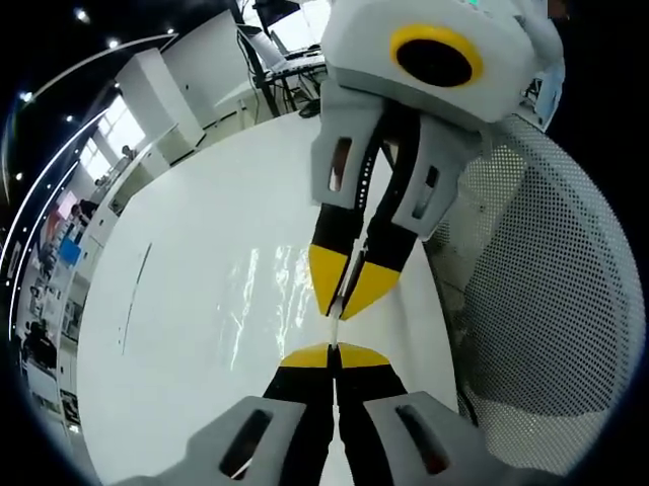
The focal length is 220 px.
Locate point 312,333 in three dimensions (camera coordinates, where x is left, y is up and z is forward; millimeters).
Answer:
(20, -96, 218)

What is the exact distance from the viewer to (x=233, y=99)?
1.672 metres

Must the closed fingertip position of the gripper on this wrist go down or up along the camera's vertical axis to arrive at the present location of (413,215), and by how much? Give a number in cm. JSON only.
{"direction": "up", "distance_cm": 6.7}

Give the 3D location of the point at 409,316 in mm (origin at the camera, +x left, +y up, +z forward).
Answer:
(-80, -74, 202)

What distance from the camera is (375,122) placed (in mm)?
93

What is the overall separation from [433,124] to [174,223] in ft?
1.845

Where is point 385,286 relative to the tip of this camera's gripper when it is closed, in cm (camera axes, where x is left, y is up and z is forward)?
(-3.6, 2.5, 0.4)

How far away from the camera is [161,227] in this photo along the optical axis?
0.452 m

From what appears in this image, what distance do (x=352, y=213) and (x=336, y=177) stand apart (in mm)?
22

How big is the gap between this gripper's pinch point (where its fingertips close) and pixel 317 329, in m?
0.104

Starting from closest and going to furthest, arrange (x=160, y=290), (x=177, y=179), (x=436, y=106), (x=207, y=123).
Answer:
1. (x=436, y=106)
2. (x=160, y=290)
3. (x=177, y=179)
4. (x=207, y=123)

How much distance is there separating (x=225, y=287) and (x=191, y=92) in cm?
522.4

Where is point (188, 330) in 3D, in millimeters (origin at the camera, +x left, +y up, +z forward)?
(216, -130, 254)

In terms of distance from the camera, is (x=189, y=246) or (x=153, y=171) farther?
(x=153, y=171)

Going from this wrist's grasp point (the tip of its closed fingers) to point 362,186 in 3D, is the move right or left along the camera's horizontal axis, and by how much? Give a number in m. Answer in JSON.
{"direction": "right", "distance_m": 0.020}

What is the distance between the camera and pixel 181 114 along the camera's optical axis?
9.340 ft

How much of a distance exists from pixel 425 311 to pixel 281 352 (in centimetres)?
16.1

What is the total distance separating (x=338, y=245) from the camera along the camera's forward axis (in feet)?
0.409

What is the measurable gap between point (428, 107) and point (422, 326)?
0.193 metres

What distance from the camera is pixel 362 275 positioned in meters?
0.127

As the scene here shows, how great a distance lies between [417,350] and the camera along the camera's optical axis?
18.0 cm

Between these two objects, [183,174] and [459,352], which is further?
[183,174]

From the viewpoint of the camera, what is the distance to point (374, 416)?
5.0 centimetres

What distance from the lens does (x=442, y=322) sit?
0.617 ft

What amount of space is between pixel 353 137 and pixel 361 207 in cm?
3.9

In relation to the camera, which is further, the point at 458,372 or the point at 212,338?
the point at 212,338

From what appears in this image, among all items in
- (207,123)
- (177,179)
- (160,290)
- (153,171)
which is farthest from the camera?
(207,123)
